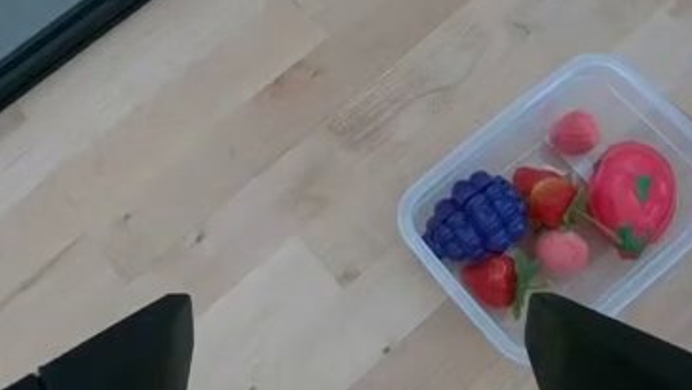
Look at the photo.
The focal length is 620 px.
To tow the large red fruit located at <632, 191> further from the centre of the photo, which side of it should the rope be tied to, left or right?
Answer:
right
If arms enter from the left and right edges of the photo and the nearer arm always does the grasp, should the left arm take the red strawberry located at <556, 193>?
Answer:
no
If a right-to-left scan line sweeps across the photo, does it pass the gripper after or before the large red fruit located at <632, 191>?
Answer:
after
